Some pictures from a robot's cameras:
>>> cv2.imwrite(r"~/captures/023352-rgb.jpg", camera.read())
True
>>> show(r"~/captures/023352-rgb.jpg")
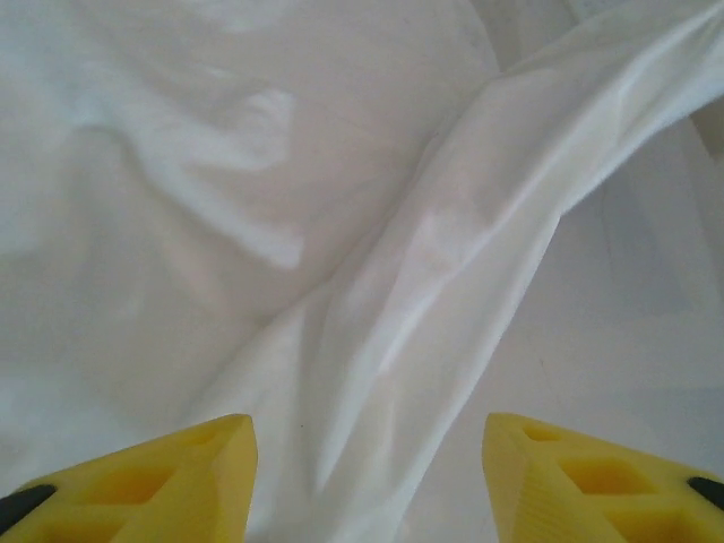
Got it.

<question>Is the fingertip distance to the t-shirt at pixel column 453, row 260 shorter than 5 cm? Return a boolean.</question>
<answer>False</answer>
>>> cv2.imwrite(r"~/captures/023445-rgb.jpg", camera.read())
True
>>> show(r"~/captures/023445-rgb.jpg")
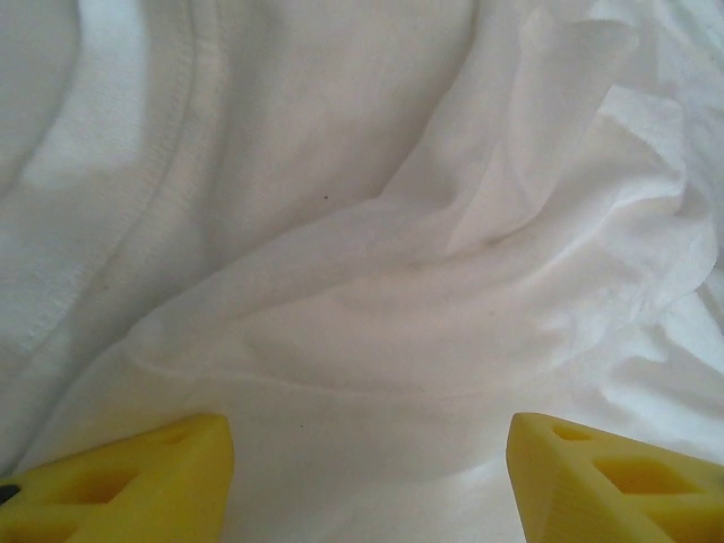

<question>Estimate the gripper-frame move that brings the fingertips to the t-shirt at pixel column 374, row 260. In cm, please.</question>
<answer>Right: 0.1 cm; up: 2.3 cm; forward: 3.8 cm.</answer>
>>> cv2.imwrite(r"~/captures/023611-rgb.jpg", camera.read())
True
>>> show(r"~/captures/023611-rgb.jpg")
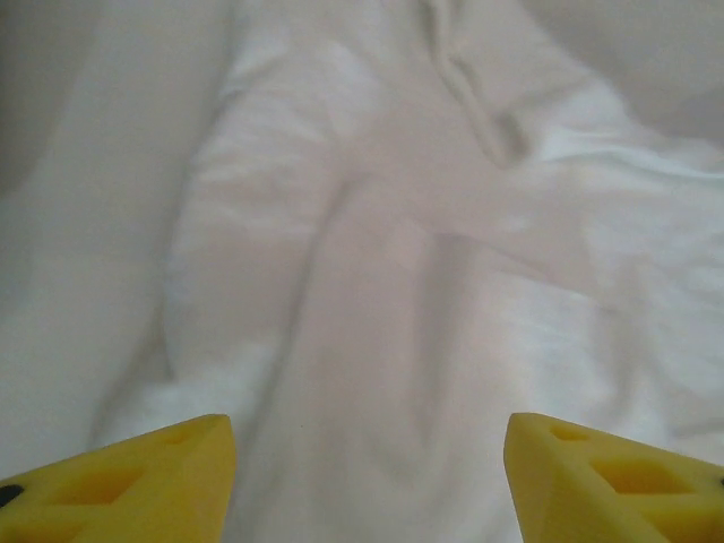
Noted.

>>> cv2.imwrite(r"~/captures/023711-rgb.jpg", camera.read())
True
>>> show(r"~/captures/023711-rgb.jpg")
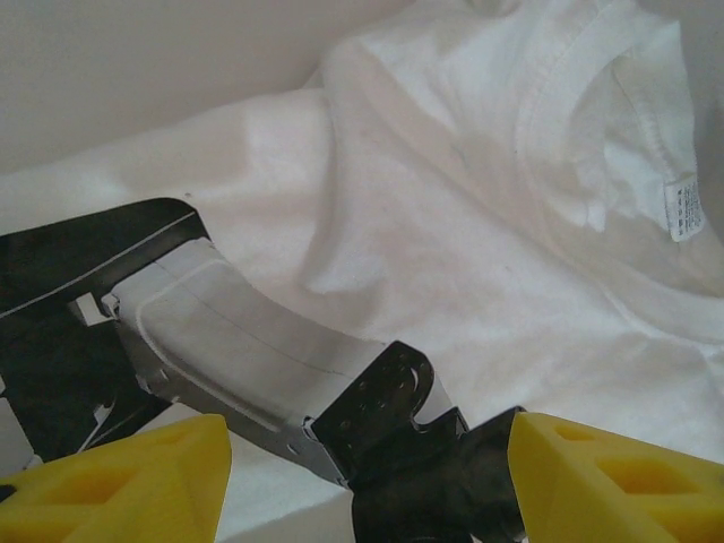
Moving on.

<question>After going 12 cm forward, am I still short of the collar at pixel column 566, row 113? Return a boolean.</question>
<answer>True</answer>
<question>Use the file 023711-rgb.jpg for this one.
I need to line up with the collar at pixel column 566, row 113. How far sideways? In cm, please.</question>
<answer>Right: 9.3 cm.</answer>
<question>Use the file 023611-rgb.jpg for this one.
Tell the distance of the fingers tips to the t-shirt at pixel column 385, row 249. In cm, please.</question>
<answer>10.6 cm.</answer>
